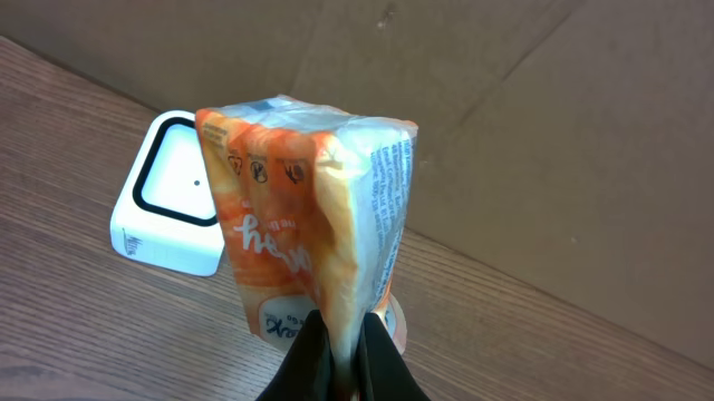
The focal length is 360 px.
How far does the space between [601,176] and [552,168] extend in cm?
4.0

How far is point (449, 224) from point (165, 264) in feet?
1.000

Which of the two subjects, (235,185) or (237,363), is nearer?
(235,185)

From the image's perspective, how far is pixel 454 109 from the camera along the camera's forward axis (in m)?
0.307

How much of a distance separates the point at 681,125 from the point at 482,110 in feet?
0.452

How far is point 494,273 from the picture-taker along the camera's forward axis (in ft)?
1.545

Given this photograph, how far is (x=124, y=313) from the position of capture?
11.97 inches

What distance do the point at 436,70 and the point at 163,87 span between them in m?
0.291

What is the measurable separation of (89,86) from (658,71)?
51.0cm

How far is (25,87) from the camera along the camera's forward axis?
1.188ft

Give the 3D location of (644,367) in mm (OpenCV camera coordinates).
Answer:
(396, 230, 489)

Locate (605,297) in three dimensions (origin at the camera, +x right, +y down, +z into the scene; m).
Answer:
(0.329, 0.130, 0.469)

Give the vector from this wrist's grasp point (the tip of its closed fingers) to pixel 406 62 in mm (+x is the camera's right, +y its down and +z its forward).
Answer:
(42, -142, 190)

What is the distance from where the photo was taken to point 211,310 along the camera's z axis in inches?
12.98

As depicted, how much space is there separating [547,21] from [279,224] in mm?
236

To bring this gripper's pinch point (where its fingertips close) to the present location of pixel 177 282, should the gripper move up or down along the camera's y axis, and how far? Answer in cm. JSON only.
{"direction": "down", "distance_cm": 4.2}

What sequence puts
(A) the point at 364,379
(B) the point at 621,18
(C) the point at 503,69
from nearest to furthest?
(A) the point at 364,379 < (B) the point at 621,18 < (C) the point at 503,69

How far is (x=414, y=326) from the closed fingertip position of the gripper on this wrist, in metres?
0.325

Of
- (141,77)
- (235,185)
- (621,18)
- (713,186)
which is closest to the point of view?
(235,185)

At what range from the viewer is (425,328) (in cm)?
39.9

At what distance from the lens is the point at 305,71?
32.1 centimetres

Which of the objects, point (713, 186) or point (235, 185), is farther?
point (713, 186)

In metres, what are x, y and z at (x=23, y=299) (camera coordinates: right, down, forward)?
(-0.261, 0.080, 0.285)

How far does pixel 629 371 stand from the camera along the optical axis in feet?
1.564

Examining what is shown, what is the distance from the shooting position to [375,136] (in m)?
0.078

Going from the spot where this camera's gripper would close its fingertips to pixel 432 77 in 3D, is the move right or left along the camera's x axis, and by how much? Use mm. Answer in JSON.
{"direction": "right", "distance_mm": 63}
